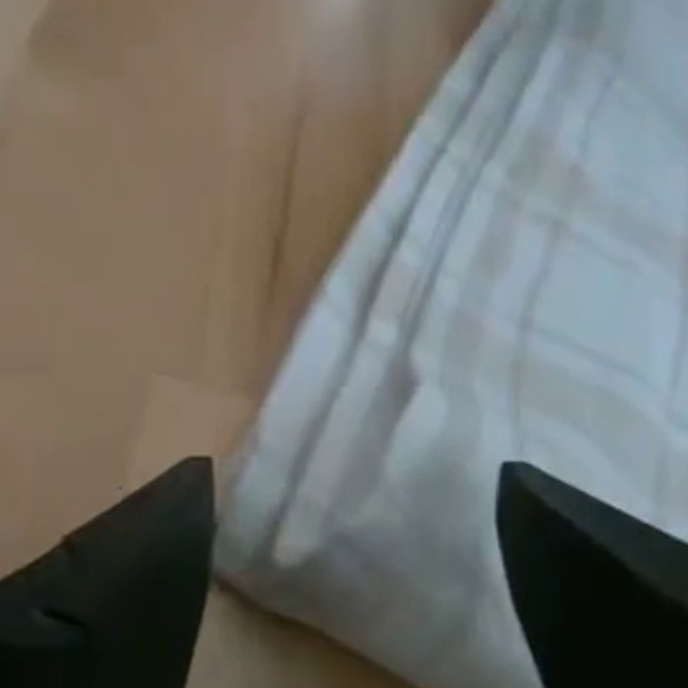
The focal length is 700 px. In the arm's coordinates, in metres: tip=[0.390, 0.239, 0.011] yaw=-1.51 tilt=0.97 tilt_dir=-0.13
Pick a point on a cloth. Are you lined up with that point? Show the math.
Cloth: at (646, 293)
Going straight down, the gripper lands at: (324, 526)
Gap right in the image ≈ 0.094 m
Gap up in the image ≈ 0.076 m
Image right, in the arm's axes = (cos(yaw), sin(yaw)) = (cos(-1.51), sin(-1.51)) = (0.061, -0.998)
Image up, in the arm's axes = (-sin(yaw), cos(yaw)) = (0.998, 0.061)
Move = gap right × image right + gap up × image up = 0.094 × (0.061, -0.998) + 0.076 × (0.998, 0.061) = (0.082, -0.089) m
New position = tip + move = (0.390, 0.239) + (0.082, -0.089) = (0.472, 0.150) m
Distance to move = √(0.082² + (-0.089)²) = 0.121 m
Lined up (within 0.02 m)? 0.121 ≥ 0.02, so no
